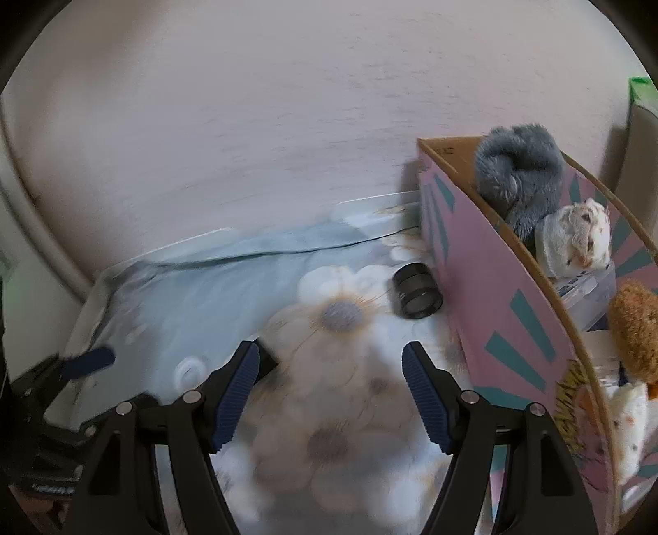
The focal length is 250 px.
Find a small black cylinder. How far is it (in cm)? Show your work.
Position in the image: (416, 290)
Edges: (398, 299), (435, 281)
Span in pixels = √((435 − 398)² + (299 − 281)²) = 41 px
True span ≈ 3.1 cm
Distance from the camera = focal length × true span / span in pixels = 250 × 3.1 / 41 = 18.9 cm
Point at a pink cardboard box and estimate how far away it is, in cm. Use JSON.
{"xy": [494, 296], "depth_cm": 12.4}
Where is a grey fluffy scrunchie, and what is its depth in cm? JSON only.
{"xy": [518, 177], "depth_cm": 10.1}
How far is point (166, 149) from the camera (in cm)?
18.1
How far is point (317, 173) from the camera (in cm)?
22.4
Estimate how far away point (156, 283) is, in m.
0.273
